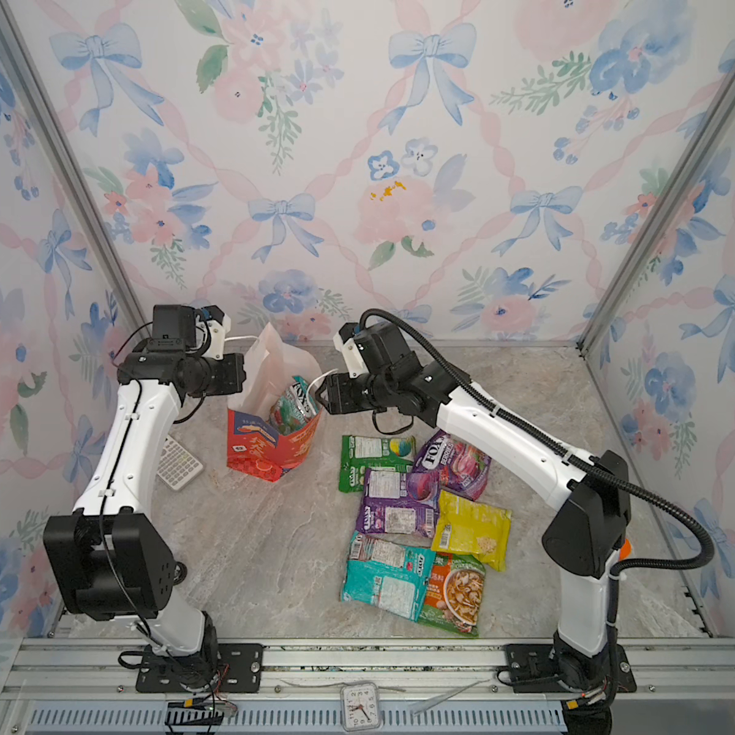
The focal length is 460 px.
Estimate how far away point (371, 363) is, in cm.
65.6
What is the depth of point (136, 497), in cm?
45.8
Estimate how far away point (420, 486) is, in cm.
92.7
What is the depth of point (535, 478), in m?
0.523
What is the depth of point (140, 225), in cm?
100.0
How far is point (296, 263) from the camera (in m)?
1.083
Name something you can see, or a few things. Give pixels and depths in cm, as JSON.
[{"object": "white calculator", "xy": [178, 466], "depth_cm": 98.0}, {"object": "yellow snack packet", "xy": [461, 521], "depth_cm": 88.2}]
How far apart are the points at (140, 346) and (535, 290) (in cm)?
93.7
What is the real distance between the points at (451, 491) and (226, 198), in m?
0.767
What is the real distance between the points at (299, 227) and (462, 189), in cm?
35.5
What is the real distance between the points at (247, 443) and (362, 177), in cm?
58.4
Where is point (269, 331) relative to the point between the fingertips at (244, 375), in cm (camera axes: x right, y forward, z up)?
3.9, 5.2, 8.8
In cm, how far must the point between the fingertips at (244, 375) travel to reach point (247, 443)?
13.5
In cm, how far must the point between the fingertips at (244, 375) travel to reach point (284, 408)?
14.6
